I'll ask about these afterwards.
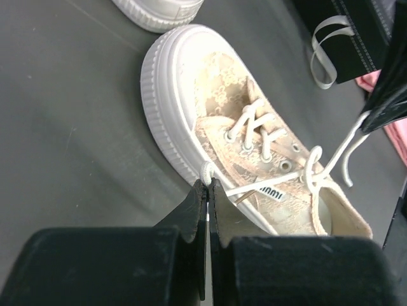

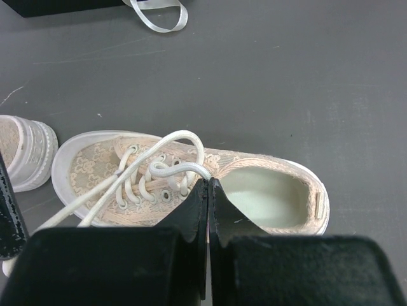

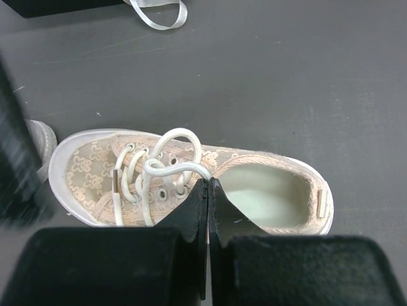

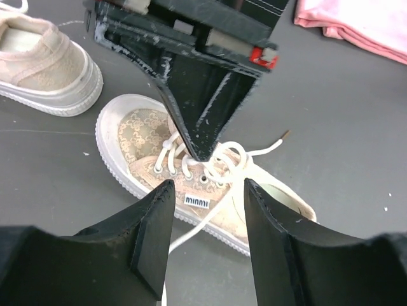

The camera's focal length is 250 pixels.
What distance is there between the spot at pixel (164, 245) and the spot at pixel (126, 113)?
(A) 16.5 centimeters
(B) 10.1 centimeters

A

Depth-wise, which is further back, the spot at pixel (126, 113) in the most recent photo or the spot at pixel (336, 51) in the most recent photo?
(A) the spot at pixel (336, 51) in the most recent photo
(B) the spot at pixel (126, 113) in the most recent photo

A

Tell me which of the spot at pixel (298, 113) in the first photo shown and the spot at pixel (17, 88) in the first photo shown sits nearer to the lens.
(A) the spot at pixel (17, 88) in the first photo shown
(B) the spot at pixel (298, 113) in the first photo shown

A

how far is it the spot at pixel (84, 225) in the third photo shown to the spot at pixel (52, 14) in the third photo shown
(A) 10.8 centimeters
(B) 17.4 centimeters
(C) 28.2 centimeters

C

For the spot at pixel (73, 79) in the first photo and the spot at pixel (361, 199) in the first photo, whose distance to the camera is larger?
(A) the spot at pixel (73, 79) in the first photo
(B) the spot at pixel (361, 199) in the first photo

B

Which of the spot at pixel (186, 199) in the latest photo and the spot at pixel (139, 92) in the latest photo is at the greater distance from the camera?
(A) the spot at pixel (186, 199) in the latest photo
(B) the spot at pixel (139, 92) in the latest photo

B

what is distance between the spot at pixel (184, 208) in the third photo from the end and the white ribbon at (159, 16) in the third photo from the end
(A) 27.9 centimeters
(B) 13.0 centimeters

A

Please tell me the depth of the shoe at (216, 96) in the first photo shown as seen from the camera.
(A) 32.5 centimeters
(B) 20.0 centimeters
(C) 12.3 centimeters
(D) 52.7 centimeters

B

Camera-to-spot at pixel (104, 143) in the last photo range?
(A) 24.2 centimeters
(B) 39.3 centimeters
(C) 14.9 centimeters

A

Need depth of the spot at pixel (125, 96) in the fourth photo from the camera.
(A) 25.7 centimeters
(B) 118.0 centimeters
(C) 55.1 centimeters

A

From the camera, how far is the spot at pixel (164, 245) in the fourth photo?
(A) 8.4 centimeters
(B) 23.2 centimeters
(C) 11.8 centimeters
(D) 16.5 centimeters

C

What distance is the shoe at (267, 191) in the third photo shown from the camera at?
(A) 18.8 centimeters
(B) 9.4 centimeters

A

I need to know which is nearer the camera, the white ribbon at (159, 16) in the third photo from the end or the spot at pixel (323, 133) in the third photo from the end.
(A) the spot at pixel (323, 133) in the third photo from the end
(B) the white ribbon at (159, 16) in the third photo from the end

A

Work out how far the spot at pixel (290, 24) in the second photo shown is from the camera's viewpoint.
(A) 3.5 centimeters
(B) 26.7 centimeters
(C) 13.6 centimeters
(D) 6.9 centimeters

B

